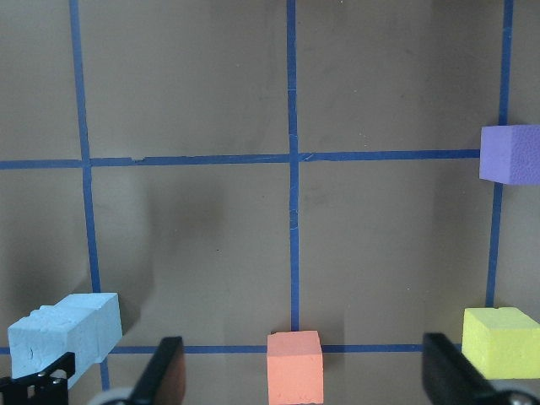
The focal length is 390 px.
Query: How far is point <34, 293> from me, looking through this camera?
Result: 491 millimetres
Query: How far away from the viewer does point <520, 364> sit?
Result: 421 millimetres
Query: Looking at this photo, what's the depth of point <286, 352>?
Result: 439 millimetres
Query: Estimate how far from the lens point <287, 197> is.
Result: 463 millimetres
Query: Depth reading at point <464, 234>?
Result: 464 millimetres
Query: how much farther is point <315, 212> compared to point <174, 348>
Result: 330 millimetres
